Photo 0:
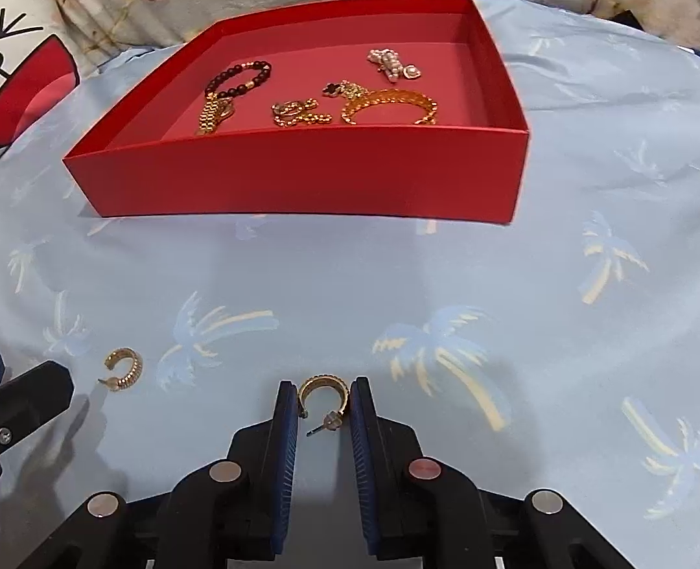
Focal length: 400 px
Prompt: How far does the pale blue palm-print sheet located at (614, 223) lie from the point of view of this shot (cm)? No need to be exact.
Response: 17

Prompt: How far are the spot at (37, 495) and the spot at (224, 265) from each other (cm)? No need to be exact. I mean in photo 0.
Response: 13

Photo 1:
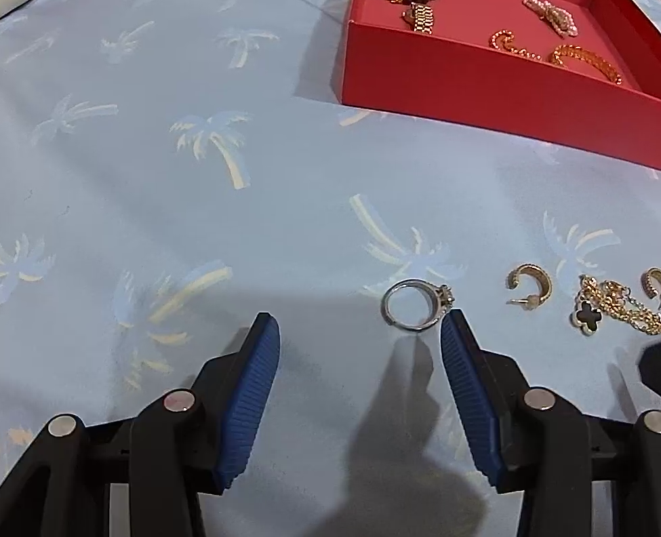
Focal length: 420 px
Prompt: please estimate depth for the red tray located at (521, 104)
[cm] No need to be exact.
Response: 18

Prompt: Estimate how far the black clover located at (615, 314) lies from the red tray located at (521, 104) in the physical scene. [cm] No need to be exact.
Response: 11

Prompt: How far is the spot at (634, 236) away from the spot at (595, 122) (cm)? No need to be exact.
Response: 7

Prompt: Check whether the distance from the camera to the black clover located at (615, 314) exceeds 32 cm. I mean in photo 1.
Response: No

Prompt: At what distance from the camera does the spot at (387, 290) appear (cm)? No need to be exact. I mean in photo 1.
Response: 15

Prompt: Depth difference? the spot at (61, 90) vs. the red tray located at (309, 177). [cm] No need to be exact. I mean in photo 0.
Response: 22

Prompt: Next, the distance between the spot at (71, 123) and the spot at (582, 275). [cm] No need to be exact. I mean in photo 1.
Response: 26

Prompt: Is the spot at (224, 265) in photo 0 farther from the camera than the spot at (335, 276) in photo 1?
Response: Yes

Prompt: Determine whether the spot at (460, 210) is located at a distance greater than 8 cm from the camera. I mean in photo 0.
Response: Yes

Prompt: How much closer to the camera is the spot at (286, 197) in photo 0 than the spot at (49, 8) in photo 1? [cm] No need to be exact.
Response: 7

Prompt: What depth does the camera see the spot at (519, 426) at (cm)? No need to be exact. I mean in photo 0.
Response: 12

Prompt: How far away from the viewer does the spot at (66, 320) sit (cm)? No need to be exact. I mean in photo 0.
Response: 16

